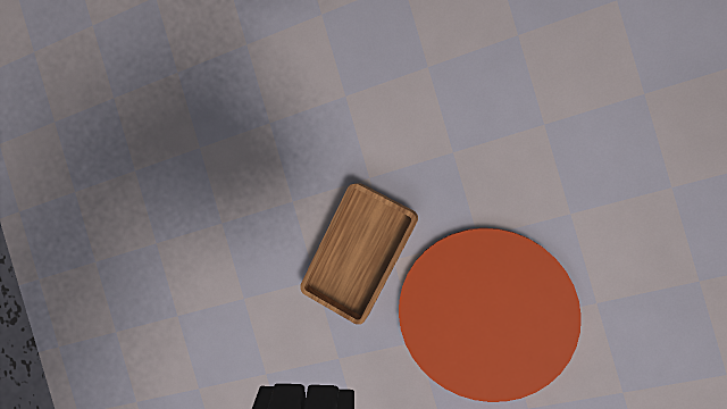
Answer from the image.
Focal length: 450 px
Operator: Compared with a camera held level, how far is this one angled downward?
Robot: About 77 degrees.
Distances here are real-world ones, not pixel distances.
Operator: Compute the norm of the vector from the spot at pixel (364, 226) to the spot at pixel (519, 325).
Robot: About 9.3 centimetres.
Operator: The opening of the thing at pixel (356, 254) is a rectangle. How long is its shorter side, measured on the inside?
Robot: About 3.5 centimetres.
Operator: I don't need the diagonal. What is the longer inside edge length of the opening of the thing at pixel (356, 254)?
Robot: About 6.1 centimetres.
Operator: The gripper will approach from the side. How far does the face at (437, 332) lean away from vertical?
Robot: About 90 degrees.
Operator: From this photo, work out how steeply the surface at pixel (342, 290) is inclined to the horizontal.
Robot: About 0 degrees.
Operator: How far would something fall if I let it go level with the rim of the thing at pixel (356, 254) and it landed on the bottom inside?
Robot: About 0.8 centimetres.
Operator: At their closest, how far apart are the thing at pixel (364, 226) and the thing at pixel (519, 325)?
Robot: About 0.8 centimetres.
